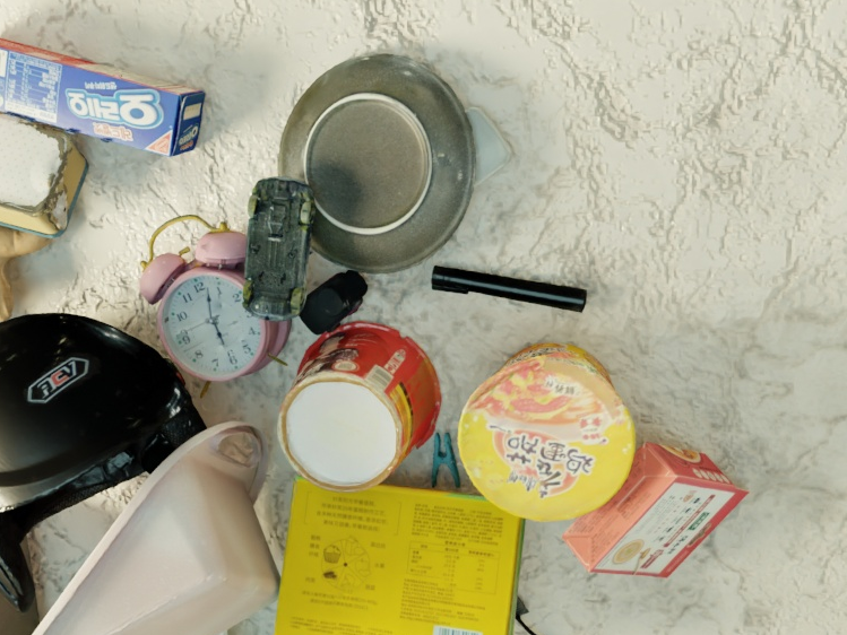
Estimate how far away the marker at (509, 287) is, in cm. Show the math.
Edge pixels: (431, 277), (586, 301)
Actual size across the view ≈ 13.3 cm
Apparent size = √((586 - 431)² + (301 - 277)²) = 157 px
Focal length ≈ 1040 px
Distance = focal length × actual size / apparent size = 1040 × 13.3 / 157 = 88.1 cm
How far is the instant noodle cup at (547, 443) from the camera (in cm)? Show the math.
Edge pixels: (456, 434), (636, 434)
Actual size across the view ≈ 15.0 cm
Apparent size = 636 - 456 = 180 px
Distance = focal length × actual size / apparent size = 1040 × 15.0 / 180 = 86.7 cm
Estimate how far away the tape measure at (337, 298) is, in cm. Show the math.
Edge pixels: (304, 324), (363, 277)
Actual size across the view ≈ 6.6 cm
Apparent size = √((363 - 304)² + (324 - 277)²) = 75 px
Distance = focal length × actual size / apparent size = 1040 × 6.6 / 75 = 91.5 cm
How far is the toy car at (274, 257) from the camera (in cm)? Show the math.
Edge pixels: (281, 177), (270, 320)
Actual size across the view ≈ 12.0 cm
Apparent size = √((281 - 270)² + (320 - 177)²) = 143 px
Distance = focal length × actual size / apparent size = 1040 × 12.0 / 143 = 87.3 cm
